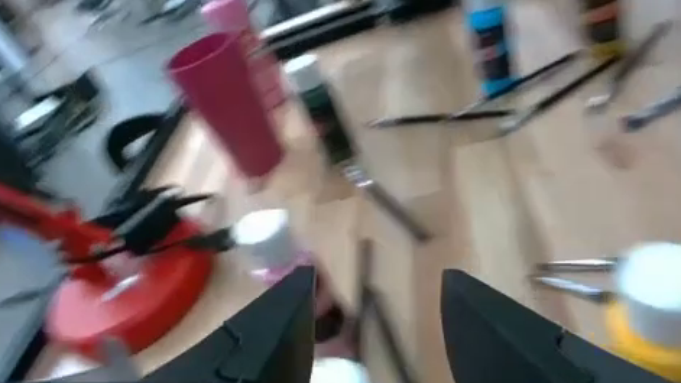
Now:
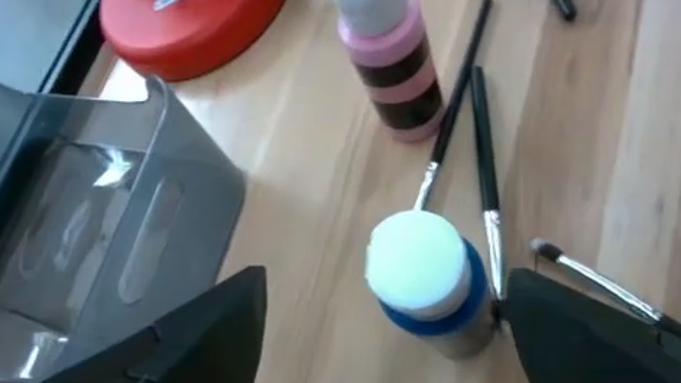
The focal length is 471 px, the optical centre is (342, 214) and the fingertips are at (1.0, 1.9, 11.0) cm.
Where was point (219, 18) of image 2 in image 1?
[158, 296]
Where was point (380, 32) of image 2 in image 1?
[285, 263]
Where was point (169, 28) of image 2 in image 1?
[115, 313]
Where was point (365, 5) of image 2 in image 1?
[269, 245]
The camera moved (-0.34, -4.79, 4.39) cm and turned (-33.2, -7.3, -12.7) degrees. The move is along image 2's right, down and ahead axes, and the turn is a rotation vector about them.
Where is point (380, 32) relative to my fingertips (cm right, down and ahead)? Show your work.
Same point in image 1: (285, 263)
Lens distortion: small
Corrected for the turn = (285, 263) rotated by (33.2, 7.3, 12.7) degrees = (366, -35)
Parallax in y = -35 - 32 = -67 px
Pixels from centre = -35 - 214 = -249 px
Depth = (focal length * move down - pixels from centre * move ahead) / parallax = (471 * (-4.79) - (-249) * 4.39) / (-67) = (-2256.09 - (-1093.11)) / (-67) = -1162.98 / (-67) = 17.4 cm
Right of the camera = (x - centre x) * depth / focal length = (380 - 342) * 17.4 / 471 = 1.4 cm
Down from the camera = (y - centre y) * depth / focal length = (32 - 214) * 17.4 / 471 = -6.7 cm
From the fingertips = (right, down, depth) - fingertips = (1.4, -6.7, 17.4) - (1.0, 1.9, 11.0) = (0.4, -8.6, 6.4) cm
Would the fingertips close on that exact spot? no
